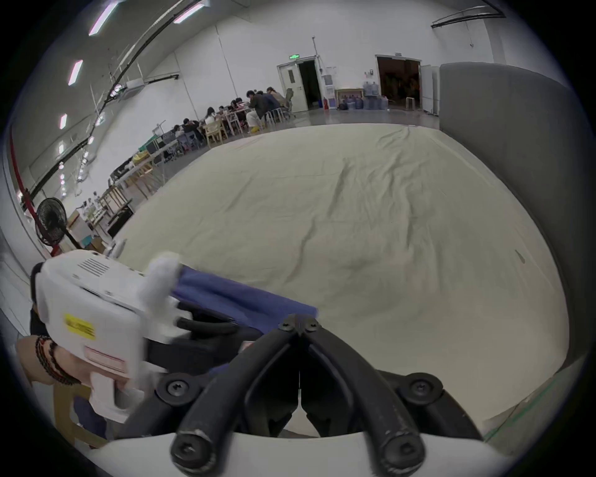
checking depth order, the spot at pixel (393,352) or the spot at pixel (340,273) nearer the camera?
Answer:
spot at pixel (393,352)
Which is closer: the spot at pixel (423,119), the spot at pixel (351,191)?
Answer:
spot at pixel (351,191)
Is the spot at pixel (285,123) or is the spot at pixel (344,192) the farther one from the camera?
Answer:
spot at pixel (285,123)
